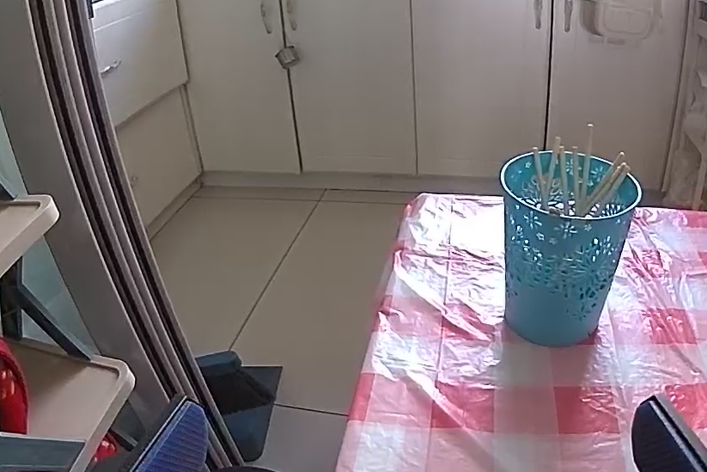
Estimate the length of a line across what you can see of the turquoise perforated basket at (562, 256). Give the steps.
Physical size ≈ 10.6 cm
Edge pixels: (505, 244), (617, 266)
Size in pixels = √((617 − 505)² + (266 − 244)²) = 114 px
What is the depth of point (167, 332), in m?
0.546
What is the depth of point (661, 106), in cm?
131.4
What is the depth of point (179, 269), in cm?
135.9
